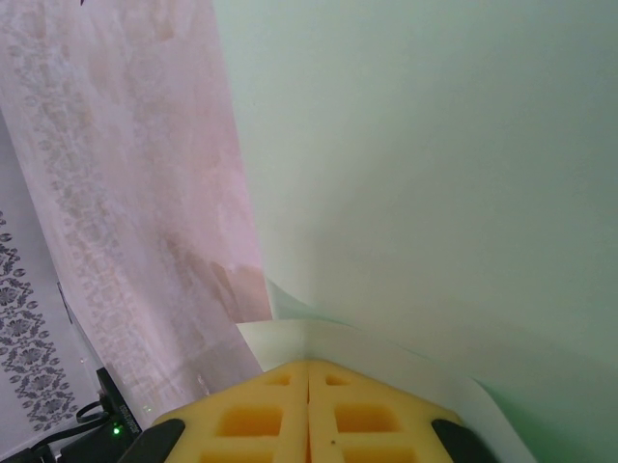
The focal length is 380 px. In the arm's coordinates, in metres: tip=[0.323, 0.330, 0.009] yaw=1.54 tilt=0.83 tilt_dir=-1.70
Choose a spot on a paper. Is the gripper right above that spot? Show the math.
Paper: at (435, 174)
Going straight down, the gripper lands at: (317, 375)
Offset right in the picture ≈ 0.026 m
Offset up in the picture ≈ 0.055 m
Picture right, in the arm's axes = (cos(yaw), sin(yaw)) = (cos(1.54), sin(1.54)) = (0.031, 1.000)
Picture up, in the arm's axes = (-sin(yaw), cos(yaw)) = (-1.000, 0.031)
Move = offset right × picture right + offset up × picture up = 0.026 × (0.031, 1.000) + 0.055 × (-1.000, 0.031) = (-0.054, 0.028) m
Goal = tip + move = (0.323, 0.330) + (-0.054, 0.028) = (0.269, 0.358) m
Length of the move = √((-0.054)² + 0.028²) = 0.061 m
Lined up (within 0.02 m)? 0.061 ≥ 0.02, so no
